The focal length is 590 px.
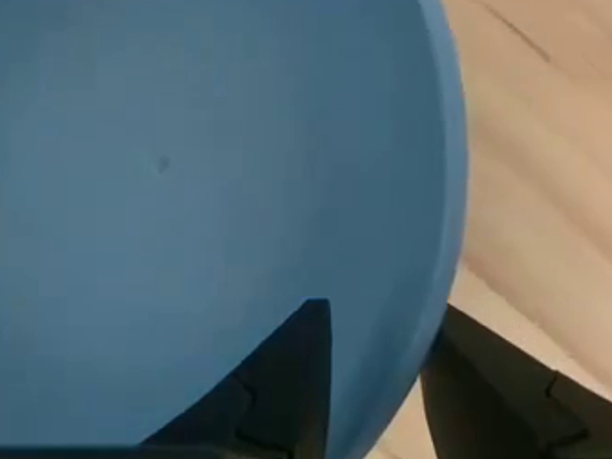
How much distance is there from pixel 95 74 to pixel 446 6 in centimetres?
9.7

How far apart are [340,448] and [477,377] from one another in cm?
3.0

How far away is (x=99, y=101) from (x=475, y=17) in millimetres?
105

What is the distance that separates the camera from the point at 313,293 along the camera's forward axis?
0.134 meters

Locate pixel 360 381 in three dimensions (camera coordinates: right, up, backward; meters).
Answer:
(0.010, -0.026, -0.103)

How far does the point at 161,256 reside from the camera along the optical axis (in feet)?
0.524

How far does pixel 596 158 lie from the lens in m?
0.159

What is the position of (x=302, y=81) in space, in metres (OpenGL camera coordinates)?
(-0.001, 0.034, -0.137)

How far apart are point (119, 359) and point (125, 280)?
21 mm

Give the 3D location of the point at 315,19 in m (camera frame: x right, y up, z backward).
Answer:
(0.002, 0.044, -0.124)

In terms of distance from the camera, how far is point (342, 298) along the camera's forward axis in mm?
125

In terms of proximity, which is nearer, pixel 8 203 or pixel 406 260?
pixel 406 260

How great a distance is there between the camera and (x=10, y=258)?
157mm

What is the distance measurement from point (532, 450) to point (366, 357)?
46mm

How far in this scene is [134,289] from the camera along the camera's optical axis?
15.8 centimetres

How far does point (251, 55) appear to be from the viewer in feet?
0.476

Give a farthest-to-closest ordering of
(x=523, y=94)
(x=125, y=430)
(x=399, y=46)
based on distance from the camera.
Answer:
1. (x=523, y=94)
2. (x=125, y=430)
3. (x=399, y=46)

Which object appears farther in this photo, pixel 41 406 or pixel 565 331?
pixel 565 331

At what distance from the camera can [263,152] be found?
15.1 cm

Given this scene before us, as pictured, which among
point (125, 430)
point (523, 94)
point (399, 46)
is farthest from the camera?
point (523, 94)

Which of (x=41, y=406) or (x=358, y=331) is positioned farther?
(x=41, y=406)

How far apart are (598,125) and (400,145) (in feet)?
0.265

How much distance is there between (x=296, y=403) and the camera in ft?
0.223
